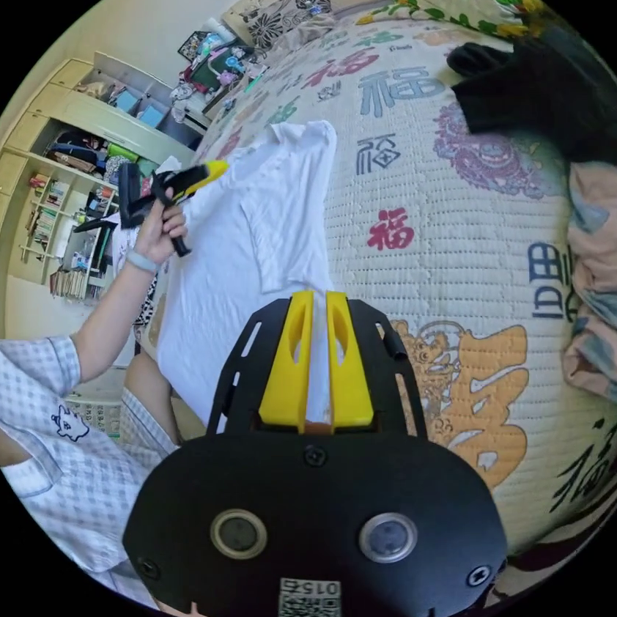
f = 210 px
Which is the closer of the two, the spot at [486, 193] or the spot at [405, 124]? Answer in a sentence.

Depth-wise, of the spot at [486, 193] and the spot at [405, 124], the nearer is the spot at [486, 193].

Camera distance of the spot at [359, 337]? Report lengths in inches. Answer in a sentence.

From where the picture was taken, the spot at [359, 337] is about 3.4 inches away.

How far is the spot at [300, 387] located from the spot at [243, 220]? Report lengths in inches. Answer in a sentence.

The actual distance between the spot at [300, 387] and the spot at [243, 220] is close to 12.8 inches.

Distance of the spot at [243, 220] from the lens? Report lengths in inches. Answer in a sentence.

From the viewpoint of this photo, the spot at [243, 220] is 12.6 inches away.

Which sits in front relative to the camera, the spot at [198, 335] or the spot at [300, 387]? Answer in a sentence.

Between the spot at [300, 387] and the spot at [198, 335], the nearer to the camera turns out to be the spot at [300, 387].

